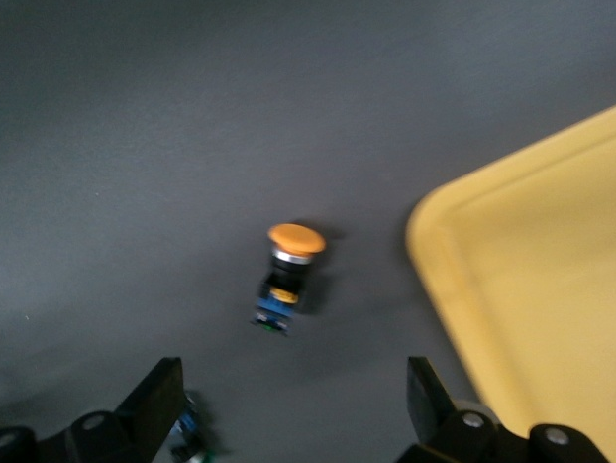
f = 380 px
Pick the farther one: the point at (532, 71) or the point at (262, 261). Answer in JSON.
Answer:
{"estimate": "point at (262, 261)"}
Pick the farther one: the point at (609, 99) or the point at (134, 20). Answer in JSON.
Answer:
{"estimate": "point at (134, 20)"}
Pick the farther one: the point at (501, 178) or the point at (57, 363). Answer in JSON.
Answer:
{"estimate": "point at (57, 363)"}
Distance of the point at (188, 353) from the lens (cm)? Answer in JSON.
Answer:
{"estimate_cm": 35.0}
